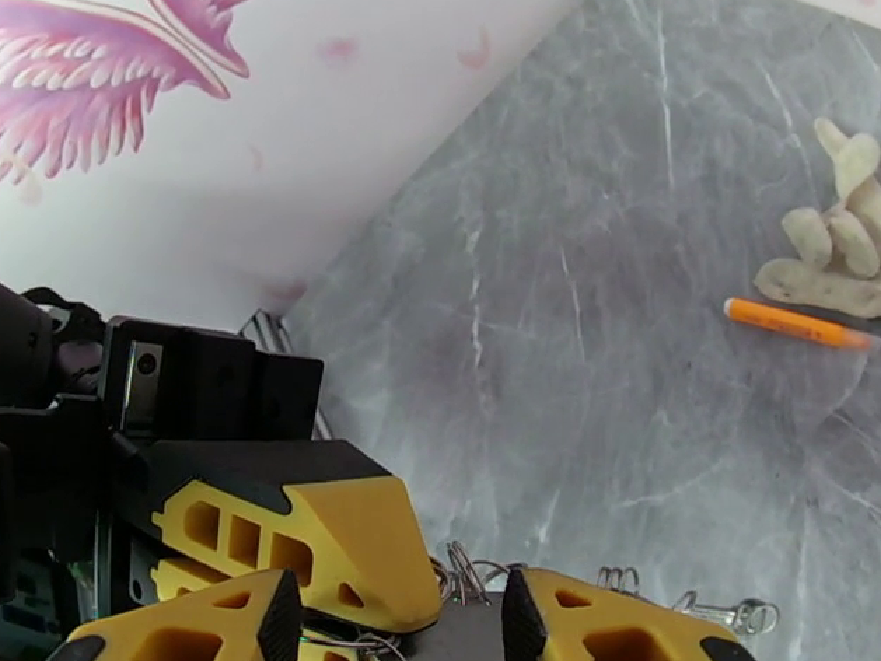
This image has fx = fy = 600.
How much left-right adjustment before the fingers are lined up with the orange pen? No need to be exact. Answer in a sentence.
My estimate is 28 cm right.
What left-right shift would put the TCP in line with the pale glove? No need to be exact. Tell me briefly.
Looks like 32 cm right.
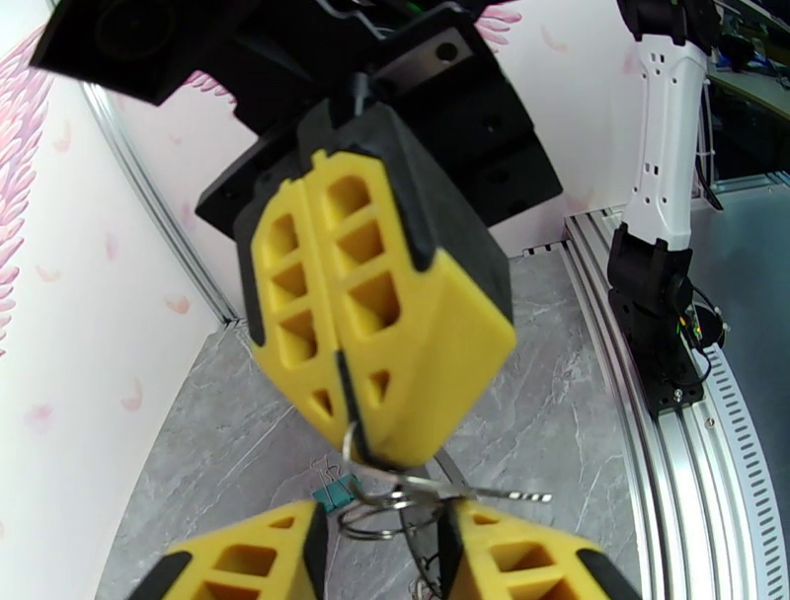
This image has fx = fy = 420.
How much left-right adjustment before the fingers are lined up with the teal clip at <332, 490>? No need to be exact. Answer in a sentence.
My estimate is 6 cm left.
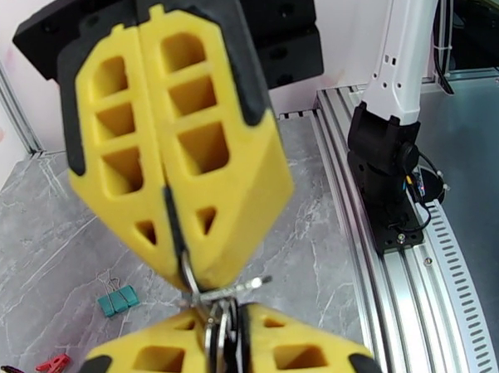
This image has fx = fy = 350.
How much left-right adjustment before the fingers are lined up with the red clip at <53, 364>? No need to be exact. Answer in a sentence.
My estimate is 23 cm left.
